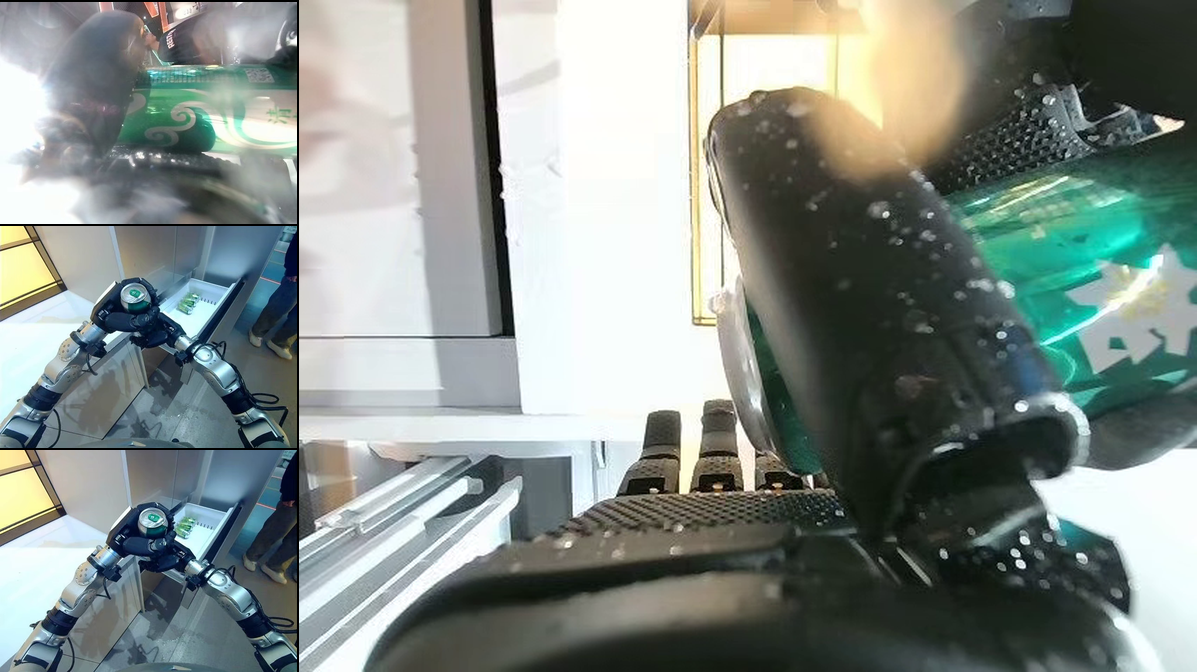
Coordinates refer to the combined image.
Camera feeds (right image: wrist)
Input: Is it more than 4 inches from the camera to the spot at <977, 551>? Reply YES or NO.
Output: NO
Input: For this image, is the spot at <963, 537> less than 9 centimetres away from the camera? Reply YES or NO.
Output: YES
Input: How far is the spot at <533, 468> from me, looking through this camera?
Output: around 39 centimetres
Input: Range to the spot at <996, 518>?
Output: around 4 centimetres
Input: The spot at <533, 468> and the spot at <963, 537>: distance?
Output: around 42 centimetres
